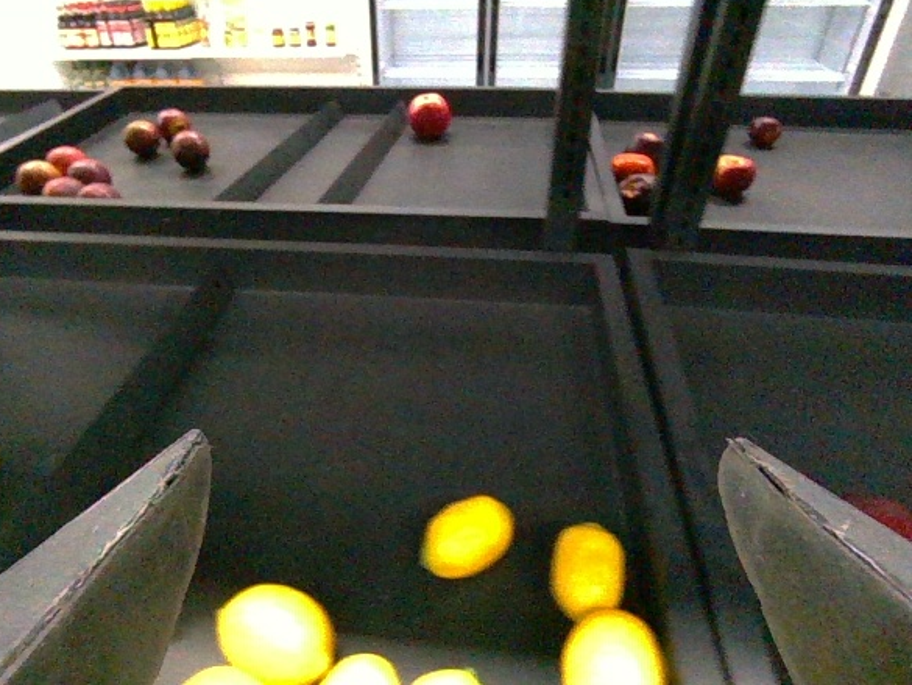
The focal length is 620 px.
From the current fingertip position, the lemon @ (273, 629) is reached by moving 0.107 m to the left, 0.337 m down and 0.189 m forward.
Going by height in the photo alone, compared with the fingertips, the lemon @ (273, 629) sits lower.
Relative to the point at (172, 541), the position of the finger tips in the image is higher.
